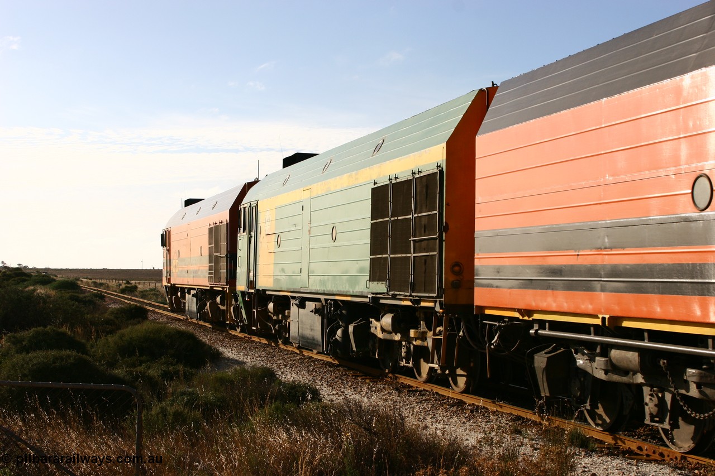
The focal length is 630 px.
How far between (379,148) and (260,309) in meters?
7.86

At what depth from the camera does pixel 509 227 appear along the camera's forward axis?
745cm

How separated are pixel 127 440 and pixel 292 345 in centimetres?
994

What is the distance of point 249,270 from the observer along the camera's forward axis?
17.4 meters

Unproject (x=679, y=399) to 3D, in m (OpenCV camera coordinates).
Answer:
(2.92, 1.47, 5.70)

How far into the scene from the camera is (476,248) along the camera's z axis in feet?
26.4

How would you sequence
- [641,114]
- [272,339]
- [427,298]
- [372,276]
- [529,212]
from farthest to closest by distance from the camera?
[272,339], [372,276], [427,298], [529,212], [641,114]

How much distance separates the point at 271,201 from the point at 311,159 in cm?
187

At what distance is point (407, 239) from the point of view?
9641mm

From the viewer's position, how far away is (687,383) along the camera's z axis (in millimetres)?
5684

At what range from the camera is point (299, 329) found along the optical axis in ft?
46.8

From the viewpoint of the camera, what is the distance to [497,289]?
25.0 ft

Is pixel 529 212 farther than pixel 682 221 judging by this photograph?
Yes

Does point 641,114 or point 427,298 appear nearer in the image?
point 641,114

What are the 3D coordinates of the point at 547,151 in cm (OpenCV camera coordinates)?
(212, -96, 699)

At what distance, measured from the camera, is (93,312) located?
84.2 feet

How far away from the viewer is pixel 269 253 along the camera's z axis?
15953mm

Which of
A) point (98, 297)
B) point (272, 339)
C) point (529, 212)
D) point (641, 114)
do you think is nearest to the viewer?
point (641, 114)

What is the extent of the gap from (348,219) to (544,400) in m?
5.50

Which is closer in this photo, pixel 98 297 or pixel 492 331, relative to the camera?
pixel 492 331

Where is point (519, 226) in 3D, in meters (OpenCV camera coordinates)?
(1.89, -0.14, 7.30)

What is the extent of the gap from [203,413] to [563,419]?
14.9 ft

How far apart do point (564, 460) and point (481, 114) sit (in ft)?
16.9
